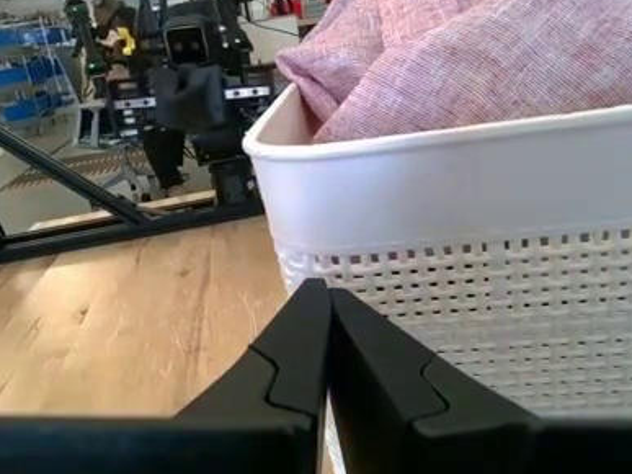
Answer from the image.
What's the z-distance of point x=121, y=210 from the camera, in mm?
769 mm

Point x=221, y=113 closer than 750 mm to the lens? Reply YES or NO.
YES

which one is more distant point x=216, y=190 or point x=267, y=172
point x=216, y=190

